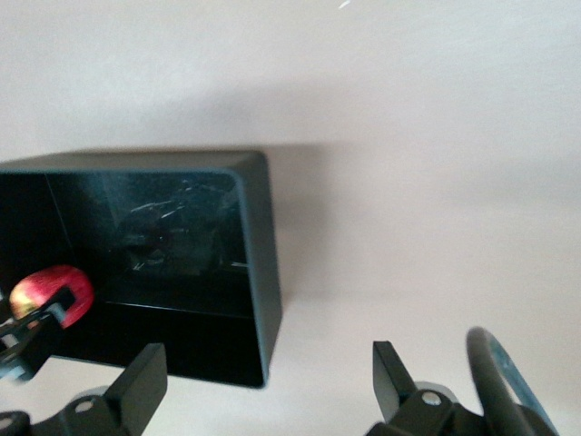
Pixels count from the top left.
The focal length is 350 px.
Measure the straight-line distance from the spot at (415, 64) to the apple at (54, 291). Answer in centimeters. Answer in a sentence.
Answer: It comes to 46.0 cm.
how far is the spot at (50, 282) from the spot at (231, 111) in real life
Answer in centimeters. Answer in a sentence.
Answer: I get 29.8 cm.
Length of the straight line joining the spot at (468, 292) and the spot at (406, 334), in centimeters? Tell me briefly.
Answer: Best guess: 9.1 cm.
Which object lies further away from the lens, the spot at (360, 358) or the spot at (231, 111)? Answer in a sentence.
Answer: The spot at (360, 358) sits farther back.
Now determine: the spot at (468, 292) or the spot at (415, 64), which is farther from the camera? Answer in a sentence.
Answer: The spot at (468, 292) lies farther out.
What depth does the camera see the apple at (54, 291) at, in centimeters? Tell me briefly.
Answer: Somewhere near 41.1 cm.
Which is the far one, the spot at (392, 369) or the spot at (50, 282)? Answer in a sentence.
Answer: It would be the spot at (50, 282).
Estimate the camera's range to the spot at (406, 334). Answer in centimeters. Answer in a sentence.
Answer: The spot at (406, 334) sits about 42.2 cm away.
